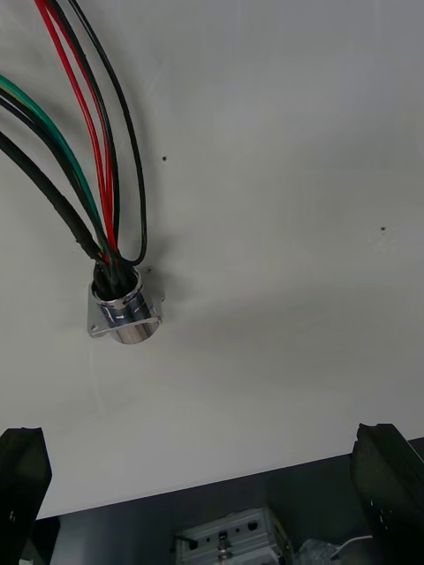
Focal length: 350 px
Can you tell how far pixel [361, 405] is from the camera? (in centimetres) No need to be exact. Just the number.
22
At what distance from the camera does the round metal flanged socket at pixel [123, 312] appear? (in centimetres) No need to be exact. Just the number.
15
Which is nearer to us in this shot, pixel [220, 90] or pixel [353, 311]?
pixel [220, 90]
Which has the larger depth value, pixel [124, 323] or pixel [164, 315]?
pixel [164, 315]
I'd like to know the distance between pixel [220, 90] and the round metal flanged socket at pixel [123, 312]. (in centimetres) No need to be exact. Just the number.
10
